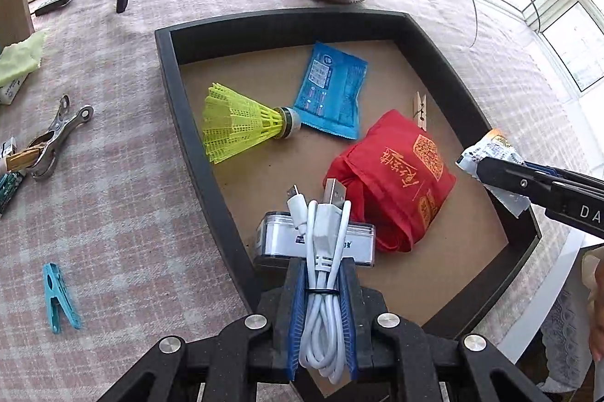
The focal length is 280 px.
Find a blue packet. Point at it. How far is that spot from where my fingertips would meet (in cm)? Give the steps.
Where the fingertips would meet: at (323, 264), depth ≈ 13.1 cm
Blue packet: at (332, 87), depth ≈ 26.1 cm
Ahead = object depth - fingertip depth = 26.1 - 13.1 = 13.0 cm
Right of the fingertips ≈ 0.8 cm
Down from the fingertips ≈ -13.4 cm
Total distance = √(ahead² + right² + down²) = √(13.0² + 0.8² + (-13.4)²) = 18.7 cm
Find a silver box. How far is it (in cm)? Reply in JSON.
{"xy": [277, 242], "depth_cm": 14.0}
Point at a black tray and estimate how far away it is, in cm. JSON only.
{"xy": [199, 166], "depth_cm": 15.3}
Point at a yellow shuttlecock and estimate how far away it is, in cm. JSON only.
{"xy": [240, 124], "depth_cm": 18.3}
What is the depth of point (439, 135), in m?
0.31
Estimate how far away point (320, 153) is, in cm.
23.8
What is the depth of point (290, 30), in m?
0.25
